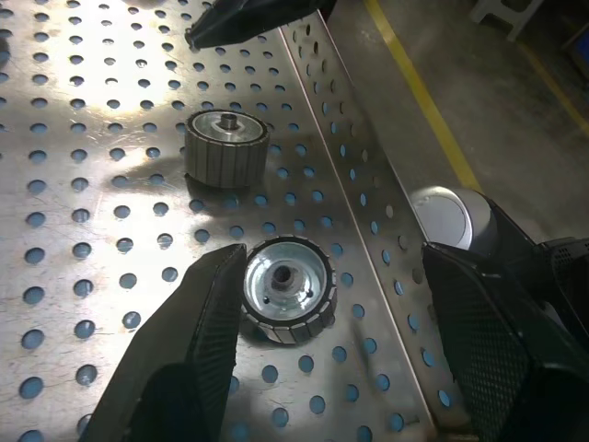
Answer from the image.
What depth does the camera see the surface at 44,140 at? (Unit: millimetres)
154

Say the depth of the surface at 130,149. (Unit: millimetres)
164

Estimate how far from the lens the surface at 251,358 is. (Unit: millimetres)
132

Distance from the surface at 44,129 to the surface at 130,149? (Unit: millimetres)
37

Looking at this photo, what's the depth of the surface at 352,242? (Unit: millimetres)
173

So how far is the surface at 288,189 from the surface at 352,242? (Unit: millimetres)
40

Give me the range from the camera to the surface at 288,189. (Unit: millimetres)
177

If I drew a straight line from the surface at 251,358 to the surface at 330,228, how long would it be? (Unit: millimetres)
71

